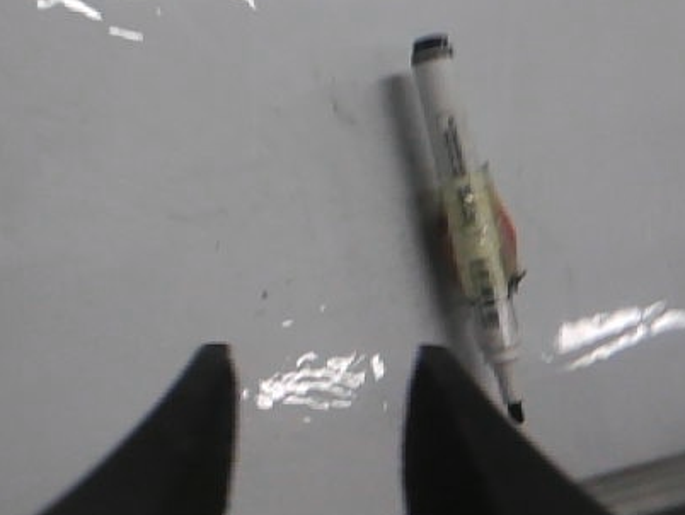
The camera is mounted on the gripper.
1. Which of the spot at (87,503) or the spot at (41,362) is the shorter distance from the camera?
the spot at (87,503)
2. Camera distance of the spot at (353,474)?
28 cm
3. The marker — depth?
28 cm
